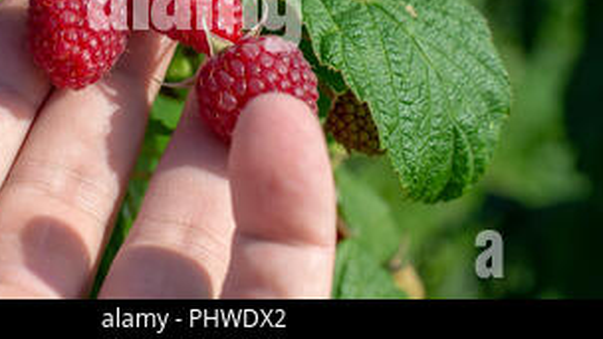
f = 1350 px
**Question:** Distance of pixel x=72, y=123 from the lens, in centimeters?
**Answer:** ~24.6 cm

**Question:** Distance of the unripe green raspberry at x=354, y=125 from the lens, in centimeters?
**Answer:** ~23.7 cm

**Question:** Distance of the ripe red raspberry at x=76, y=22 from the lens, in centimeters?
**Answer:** ~22.9 cm

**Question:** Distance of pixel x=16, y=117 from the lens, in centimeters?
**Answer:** ~24.8 cm

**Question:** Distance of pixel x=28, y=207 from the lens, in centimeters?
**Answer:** ~23.9 cm

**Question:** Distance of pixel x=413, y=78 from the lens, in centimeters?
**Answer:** ~23.0 cm

